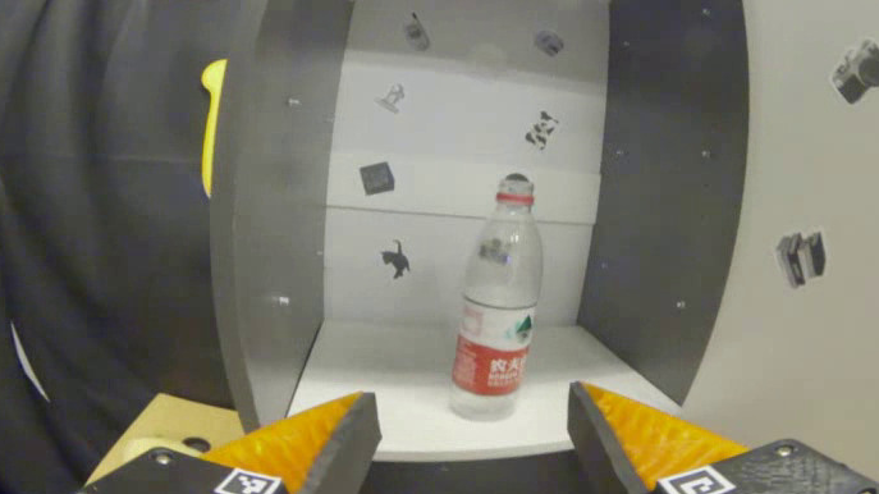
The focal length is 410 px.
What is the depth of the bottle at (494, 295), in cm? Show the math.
Actual span ≈ 5.9 cm
Opposite edges: (461, 291), (536, 302)
Span in the image = √((536 − 461)² + (302 − 291)²) = 76 px
Distance from the camera = focal length × actual span ÷ span in the image = 410 × 5.9 ÷ 76 = 31.8 cm
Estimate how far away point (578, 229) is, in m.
0.541
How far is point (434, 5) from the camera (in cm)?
49.9
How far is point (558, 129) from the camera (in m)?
0.531
